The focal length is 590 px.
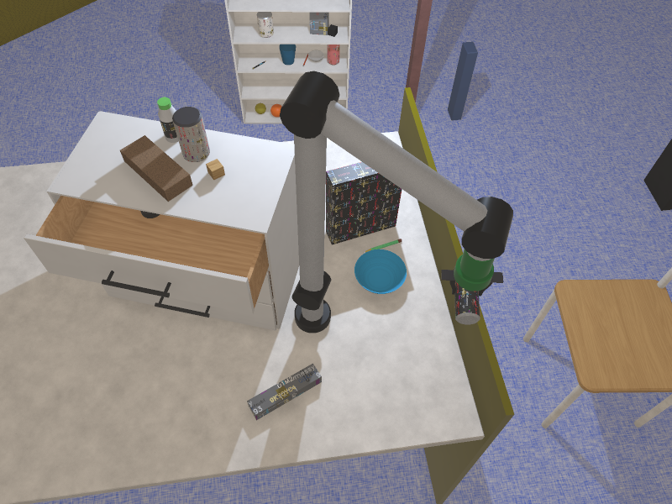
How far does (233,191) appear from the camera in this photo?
1355 mm

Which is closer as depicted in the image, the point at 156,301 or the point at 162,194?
the point at 162,194

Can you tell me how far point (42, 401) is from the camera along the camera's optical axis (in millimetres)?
1545

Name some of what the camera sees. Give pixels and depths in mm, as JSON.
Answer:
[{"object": "box", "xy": [359, 202], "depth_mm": 1714}, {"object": "cube", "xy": [215, 169], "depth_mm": 1353}]

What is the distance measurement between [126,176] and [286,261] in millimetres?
456

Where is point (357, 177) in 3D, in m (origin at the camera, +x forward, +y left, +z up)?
(1.623, -0.059, 0.206)

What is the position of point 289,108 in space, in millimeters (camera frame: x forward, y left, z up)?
(995, 79, 243)

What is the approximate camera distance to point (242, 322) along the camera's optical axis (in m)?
1.67

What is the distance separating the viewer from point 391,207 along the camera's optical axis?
1.79 m

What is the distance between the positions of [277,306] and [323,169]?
0.54 metres

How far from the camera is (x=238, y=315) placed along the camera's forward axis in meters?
1.64

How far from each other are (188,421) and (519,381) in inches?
59.05

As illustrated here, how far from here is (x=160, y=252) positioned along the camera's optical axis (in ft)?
4.72

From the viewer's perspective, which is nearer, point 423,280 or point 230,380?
point 230,380

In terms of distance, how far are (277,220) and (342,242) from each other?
19.76 inches

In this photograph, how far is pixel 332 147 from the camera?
81.92 inches

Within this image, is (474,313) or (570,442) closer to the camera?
(474,313)

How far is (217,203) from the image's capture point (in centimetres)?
133.5
